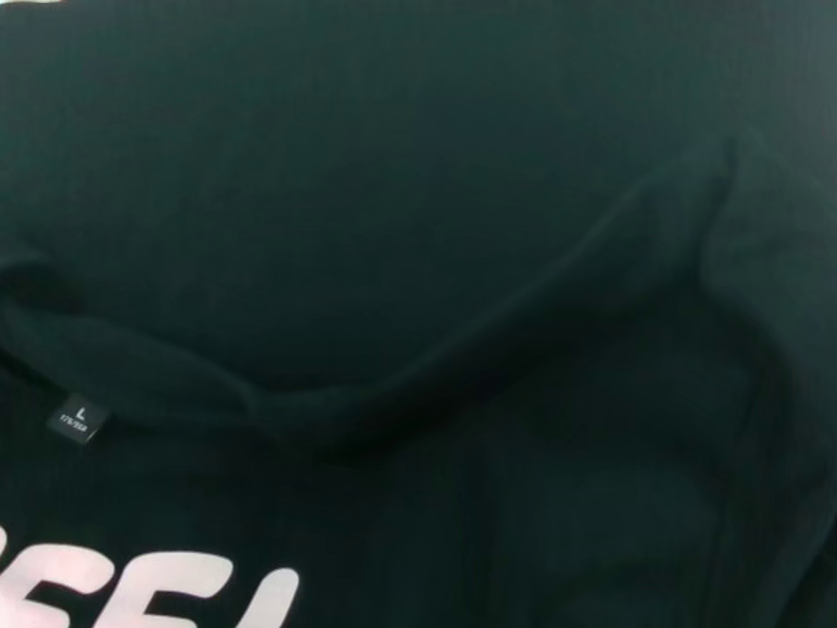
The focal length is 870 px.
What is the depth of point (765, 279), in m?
0.251
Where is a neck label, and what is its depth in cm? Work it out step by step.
Position in the image: (77, 417)
Edges: (66, 437), (90, 401)
Span in pixels = √((90 − 66)² + (437 − 401)²) = 43 px
Real span ≈ 1.4 cm
Distance = focal length × real span ÷ span in pixels = 870 × 1.4 ÷ 43 = 28.3 cm
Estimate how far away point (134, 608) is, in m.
0.255
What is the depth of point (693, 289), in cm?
25.9
